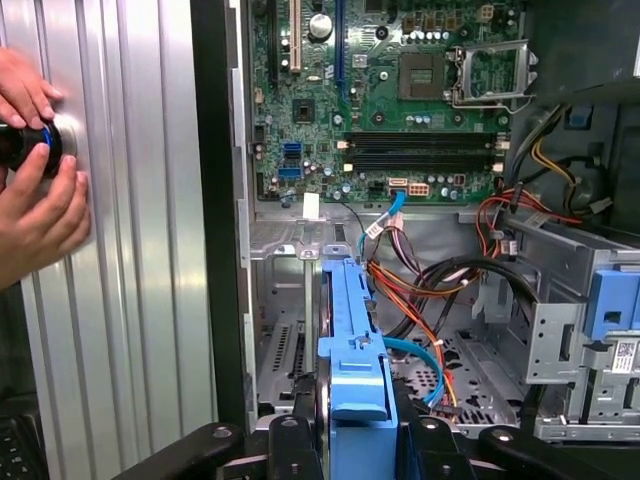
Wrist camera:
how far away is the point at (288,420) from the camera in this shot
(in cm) 11.0 centimeters.
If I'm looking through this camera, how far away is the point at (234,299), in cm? Looks like 25.7 centimeters.
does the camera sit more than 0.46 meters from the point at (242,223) no
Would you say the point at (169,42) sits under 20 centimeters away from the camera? no
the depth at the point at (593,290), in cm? About 25.8 centimeters.
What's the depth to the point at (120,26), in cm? Depth: 38.2 centimeters.
